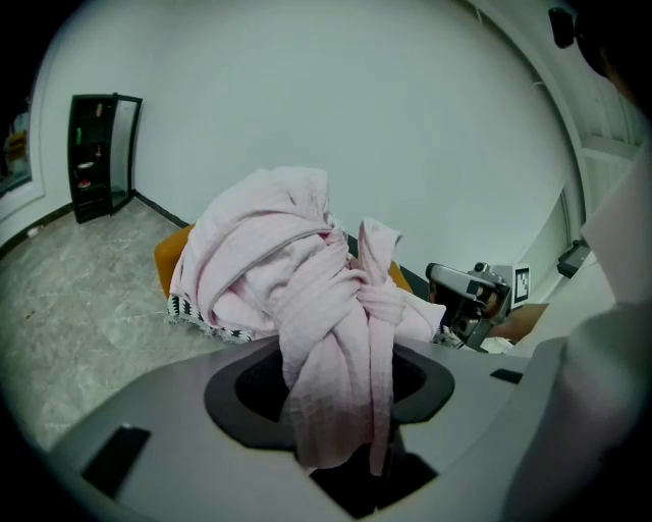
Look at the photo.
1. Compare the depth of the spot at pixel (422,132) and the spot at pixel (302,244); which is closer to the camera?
The spot at pixel (302,244)
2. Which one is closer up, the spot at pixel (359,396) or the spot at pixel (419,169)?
The spot at pixel (359,396)
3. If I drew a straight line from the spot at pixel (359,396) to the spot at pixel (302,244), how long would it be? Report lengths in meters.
~0.101 m
